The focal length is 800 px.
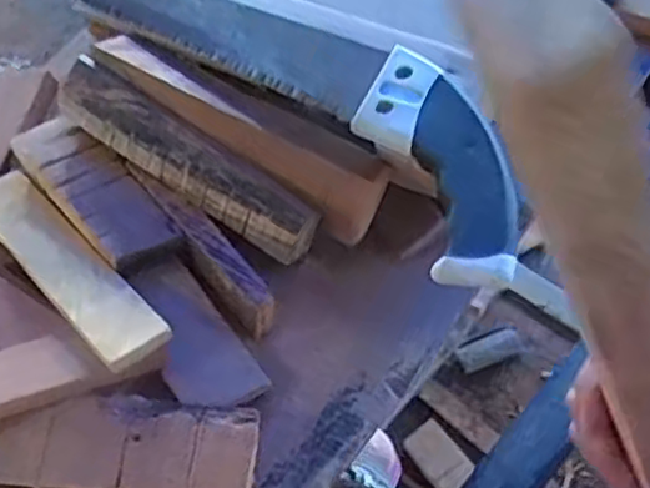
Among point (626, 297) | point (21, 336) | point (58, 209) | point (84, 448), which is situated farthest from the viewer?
point (58, 209)

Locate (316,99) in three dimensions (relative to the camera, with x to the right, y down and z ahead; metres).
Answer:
(-0.005, -0.091, 0.510)

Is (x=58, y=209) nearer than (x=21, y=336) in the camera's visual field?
No

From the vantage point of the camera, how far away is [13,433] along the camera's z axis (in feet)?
1.541

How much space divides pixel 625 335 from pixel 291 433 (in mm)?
301

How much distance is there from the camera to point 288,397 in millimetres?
496

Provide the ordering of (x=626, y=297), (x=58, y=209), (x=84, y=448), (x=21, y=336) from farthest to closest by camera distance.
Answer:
1. (x=58, y=209)
2. (x=21, y=336)
3. (x=84, y=448)
4. (x=626, y=297)

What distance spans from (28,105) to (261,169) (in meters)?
0.227

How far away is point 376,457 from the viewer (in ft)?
3.235

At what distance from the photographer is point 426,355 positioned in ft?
1.646

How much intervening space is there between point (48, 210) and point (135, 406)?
173 millimetres

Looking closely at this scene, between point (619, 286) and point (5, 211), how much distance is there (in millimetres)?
473

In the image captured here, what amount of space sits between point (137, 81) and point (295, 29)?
4.48 inches

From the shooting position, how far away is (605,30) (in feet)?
0.486

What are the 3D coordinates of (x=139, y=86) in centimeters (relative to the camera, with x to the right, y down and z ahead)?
(-12.7, -10.7, 55.3)

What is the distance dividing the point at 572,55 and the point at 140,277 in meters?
0.406

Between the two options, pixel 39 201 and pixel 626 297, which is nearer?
pixel 626 297

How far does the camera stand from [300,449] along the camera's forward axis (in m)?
0.476

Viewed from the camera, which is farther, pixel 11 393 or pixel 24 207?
pixel 24 207

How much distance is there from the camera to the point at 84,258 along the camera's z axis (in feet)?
1.735

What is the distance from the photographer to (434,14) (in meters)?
0.520

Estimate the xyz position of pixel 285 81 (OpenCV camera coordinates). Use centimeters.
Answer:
(-2.5, -10.4, 51.7)

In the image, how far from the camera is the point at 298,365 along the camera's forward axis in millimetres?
507
